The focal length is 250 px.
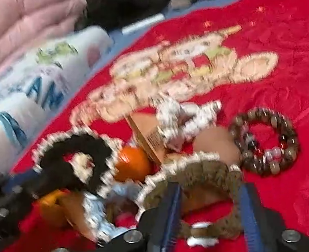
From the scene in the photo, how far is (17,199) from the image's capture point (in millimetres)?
145

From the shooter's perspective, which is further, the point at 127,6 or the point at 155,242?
the point at 127,6

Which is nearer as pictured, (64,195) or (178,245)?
(178,245)

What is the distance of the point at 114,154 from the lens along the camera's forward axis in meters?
0.175

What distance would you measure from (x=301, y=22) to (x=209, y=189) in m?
0.386

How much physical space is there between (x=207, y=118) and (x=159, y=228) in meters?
0.159

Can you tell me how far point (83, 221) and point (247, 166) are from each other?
0.468 feet

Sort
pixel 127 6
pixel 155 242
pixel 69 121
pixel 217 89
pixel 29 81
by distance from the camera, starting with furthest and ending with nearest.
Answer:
pixel 127 6 → pixel 29 81 → pixel 69 121 → pixel 217 89 → pixel 155 242

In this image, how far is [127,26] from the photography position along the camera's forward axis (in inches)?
36.27

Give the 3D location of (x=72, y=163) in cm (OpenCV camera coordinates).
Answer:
(-10.1, 4.4, 28.6)

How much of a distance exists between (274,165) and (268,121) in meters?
0.063

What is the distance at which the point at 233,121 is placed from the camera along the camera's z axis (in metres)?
0.227

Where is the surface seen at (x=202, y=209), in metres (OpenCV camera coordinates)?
(0.034, 0.063, 0.175)

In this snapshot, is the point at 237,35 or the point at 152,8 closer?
the point at 237,35

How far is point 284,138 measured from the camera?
18.5 cm

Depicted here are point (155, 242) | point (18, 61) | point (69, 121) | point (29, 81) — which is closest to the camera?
point (155, 242)

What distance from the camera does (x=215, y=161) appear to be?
5.86 inches

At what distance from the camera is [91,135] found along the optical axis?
180 millimetres

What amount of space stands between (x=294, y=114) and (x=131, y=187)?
0.539 ft

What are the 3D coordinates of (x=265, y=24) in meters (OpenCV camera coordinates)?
(0.213, -0.206, 0.427)

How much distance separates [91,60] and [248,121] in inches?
23.06

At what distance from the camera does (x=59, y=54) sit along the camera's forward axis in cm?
64.1

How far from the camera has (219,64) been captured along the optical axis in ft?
1.177
